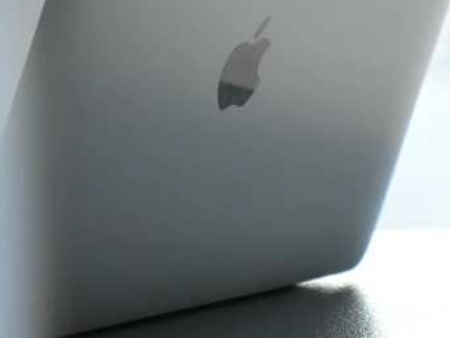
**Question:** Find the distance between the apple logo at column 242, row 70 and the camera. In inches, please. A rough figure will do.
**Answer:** That's 30 inches.

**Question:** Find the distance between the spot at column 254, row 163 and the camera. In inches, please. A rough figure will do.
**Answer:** That's 31 inches.

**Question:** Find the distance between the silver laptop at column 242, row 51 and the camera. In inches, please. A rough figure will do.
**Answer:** That's 30 inches.

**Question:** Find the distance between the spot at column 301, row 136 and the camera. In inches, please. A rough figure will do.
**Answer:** That's 32 inches.

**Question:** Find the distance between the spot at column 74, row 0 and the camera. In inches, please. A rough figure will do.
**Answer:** That's 28 inches.

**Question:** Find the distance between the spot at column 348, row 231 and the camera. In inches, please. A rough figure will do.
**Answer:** That's 34 inches.

